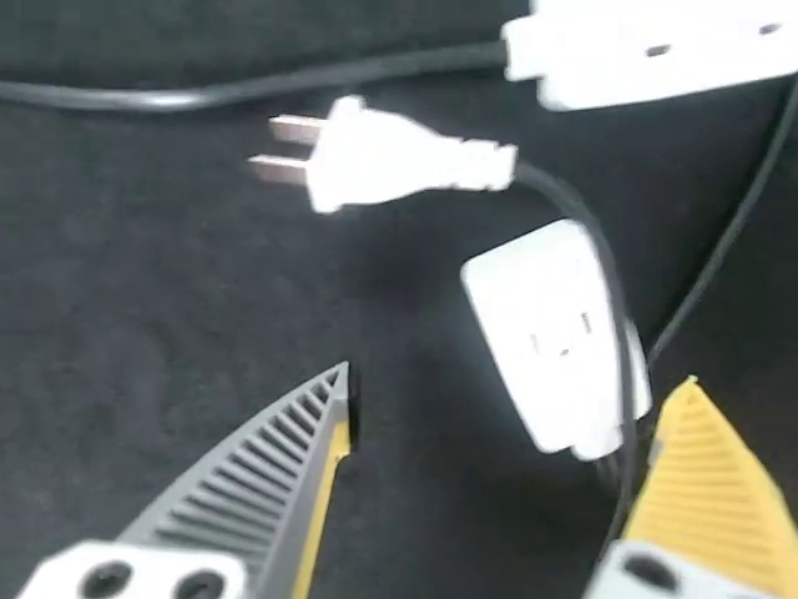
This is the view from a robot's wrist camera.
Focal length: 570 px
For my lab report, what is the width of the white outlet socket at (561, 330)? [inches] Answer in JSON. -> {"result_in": 1.1}
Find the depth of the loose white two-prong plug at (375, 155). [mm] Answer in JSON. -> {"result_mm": 117}
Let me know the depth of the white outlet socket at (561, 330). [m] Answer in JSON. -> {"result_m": 0.131}
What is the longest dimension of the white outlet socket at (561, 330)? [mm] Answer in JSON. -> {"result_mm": 59}
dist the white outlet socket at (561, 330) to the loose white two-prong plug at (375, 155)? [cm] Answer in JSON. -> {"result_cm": 5.8}
